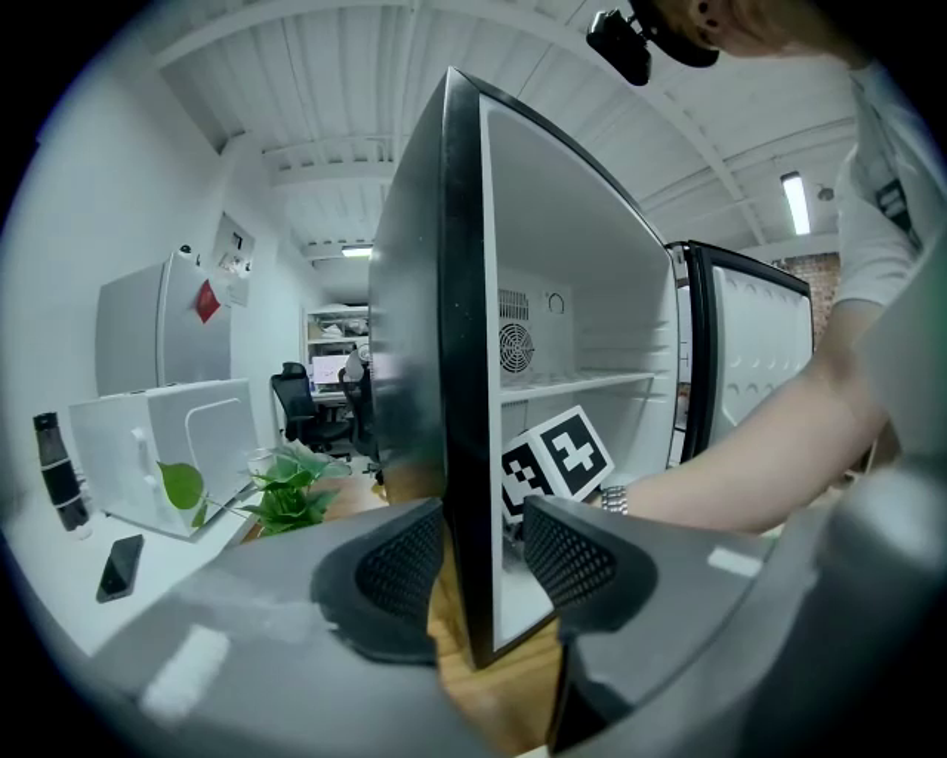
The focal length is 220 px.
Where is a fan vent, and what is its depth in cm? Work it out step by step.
Position in the image: (518, 351)
Edge pixels: (515, 323), (518, 371)
Size in the image = √((518 - 515)² + (371 - 323)²) = 48 px
Physical size ≈ 8.2 cm
Depth = focal length × physical size / size in the image = 220 × 8.2 / 48 = 37.6 cm
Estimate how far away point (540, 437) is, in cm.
15.7
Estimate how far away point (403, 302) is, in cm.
12.1
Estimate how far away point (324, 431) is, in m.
1.997
